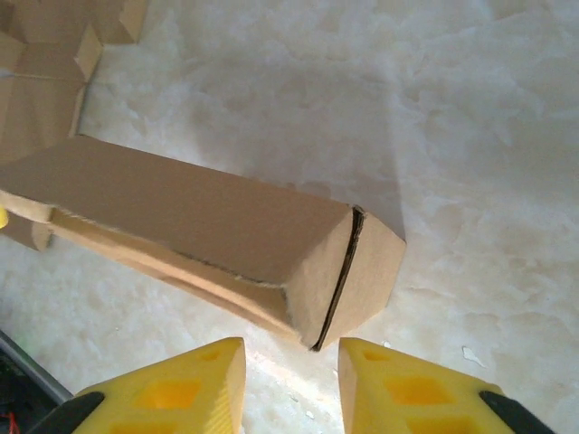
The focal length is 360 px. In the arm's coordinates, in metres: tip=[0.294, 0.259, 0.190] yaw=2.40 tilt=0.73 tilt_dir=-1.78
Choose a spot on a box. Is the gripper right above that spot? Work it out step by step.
Box: pixel (302, 264)
Where the gripper would land: (319, 341)
Error right in the image ≈ 0.005 m (measured parallel to the ground, though from here the point appears left of the landing spot)
Error up in the image ≈ 0.024 m
Image right, in the arm's axes = (cos(yaw), sin(yaw)) = (cos(2.40), sin(2.40)) = (-0.737, 0.675)
Image up, in the arm's axes = (-sin(yaw), cos(yaw)) = (-0.675, -0.737)
Move = error right · image right + error up · image up = 0.005 · (-0.737, 0.675) + 0.024 · (-0.675, -0.737) = (-0.020, -0.014) m
Goal = tip + move = (0.294, 0.259) + (-0.020, -0.014) = (0.274, 0.245) m
Length of the move = √((-0.020)² + (-0.014)²) = 0.024 m
Lined up (within 0.02 m)? 0.024 ≥ 0.02, so no
